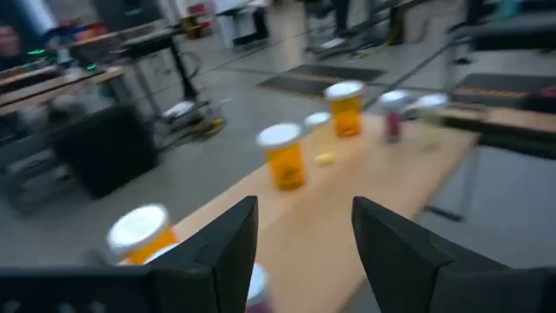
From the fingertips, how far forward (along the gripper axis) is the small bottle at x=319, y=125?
22.1 cm.
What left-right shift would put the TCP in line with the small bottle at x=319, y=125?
Right 3.3 cm.
